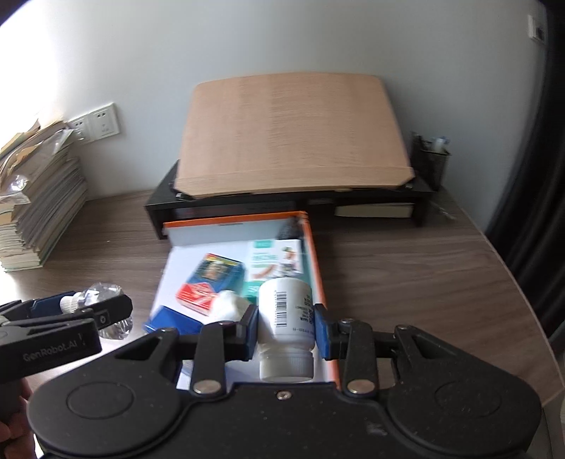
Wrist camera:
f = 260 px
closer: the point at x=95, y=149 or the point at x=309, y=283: the point at x=309, y=283
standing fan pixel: no standing fan in view
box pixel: x=310, y=248
